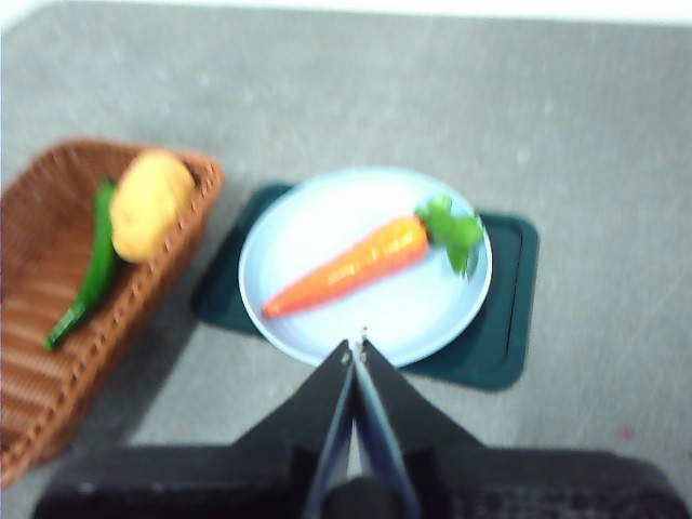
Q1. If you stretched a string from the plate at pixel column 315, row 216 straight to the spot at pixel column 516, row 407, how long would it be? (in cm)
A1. ~22.7 centimeters

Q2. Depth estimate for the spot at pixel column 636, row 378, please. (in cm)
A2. ~33.5 centimeters

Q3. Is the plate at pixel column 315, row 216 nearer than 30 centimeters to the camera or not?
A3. Nope

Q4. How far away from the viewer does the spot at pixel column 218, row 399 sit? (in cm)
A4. ~35.6 centimeters

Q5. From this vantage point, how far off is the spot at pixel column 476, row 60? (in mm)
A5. ~603 millimeters

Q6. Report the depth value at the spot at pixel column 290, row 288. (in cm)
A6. ~37.3 centimeters

